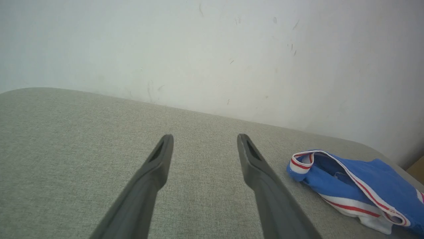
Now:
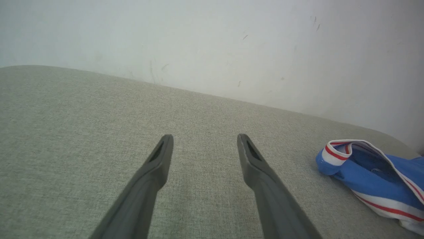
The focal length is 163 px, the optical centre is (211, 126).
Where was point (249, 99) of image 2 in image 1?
[238, 115]
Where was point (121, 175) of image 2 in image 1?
[125, 182]
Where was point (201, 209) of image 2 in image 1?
[189, 209]
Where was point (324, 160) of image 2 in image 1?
[291, 169]
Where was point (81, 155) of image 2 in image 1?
[92, 167]
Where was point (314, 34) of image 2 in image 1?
[291, 59]
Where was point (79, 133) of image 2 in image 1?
[89, 148]
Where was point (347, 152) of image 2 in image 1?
[311, 161]
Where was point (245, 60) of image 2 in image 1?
[232, 81]
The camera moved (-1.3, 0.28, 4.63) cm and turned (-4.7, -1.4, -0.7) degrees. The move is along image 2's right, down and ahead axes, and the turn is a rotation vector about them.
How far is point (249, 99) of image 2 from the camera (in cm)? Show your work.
Match in image 1: (238, 115)
Lens distortion: small
Corrected for the turn = (238, 115) rotated by (4.7, 1.4, 0.7) degrees = (243, 102)
Shift in x = 243 - 249 = -6 px, too small to triangulate
Estimated depth: about 54.1 cm
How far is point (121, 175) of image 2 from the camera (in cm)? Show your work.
Match in image 1: (125, 182)
Lens distortion: small
Corrected for the turn = (125, 182) rotated by (4.7, 1.4, 0.7) degrees = (131, 166)
Shift in x = 131 - 121 = 10 px
Pixels from centre = 131 - 211 = -80 px
Depth = (focal length * move right - pixels from centre * move ahead) / shift = (163 * (-1.3) - (-80) * 4.63) / 10 = (-211.9 - (-370.4)) / 10 = 158.5 / 10 = 15.8 cm
